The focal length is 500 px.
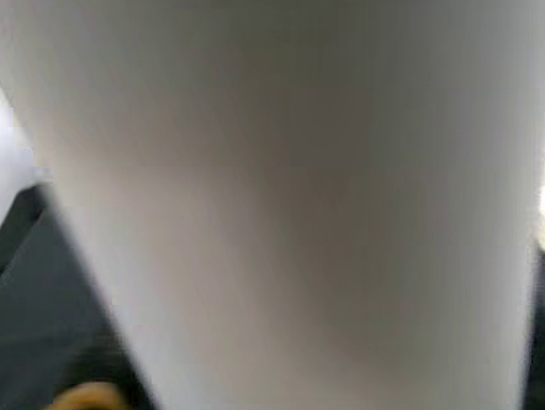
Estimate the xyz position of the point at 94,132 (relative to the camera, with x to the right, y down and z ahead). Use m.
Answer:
(-0.017, -0.007, 0.047)

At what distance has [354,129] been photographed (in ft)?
0.140

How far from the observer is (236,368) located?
5.8 cm

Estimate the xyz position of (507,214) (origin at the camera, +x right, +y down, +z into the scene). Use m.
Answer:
(0.025, 0.001, 0.052)

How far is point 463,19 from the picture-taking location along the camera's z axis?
0.040 m

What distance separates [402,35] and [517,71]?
13mm

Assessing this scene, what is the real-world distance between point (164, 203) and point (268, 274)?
1.2 cm

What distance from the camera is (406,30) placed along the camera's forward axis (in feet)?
0.129

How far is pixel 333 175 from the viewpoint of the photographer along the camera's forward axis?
44mm

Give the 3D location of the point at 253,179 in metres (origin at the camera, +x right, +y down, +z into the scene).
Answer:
(-0.002, -0.002, 0.045)

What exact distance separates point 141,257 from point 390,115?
30 millimetres

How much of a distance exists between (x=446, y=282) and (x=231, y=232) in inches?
0.92

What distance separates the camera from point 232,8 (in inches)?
1.52

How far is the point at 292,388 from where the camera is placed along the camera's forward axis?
2.27 inches

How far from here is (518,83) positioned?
1.78 inches

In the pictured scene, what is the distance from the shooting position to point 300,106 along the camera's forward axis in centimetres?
4.2

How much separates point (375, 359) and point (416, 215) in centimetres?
1.8
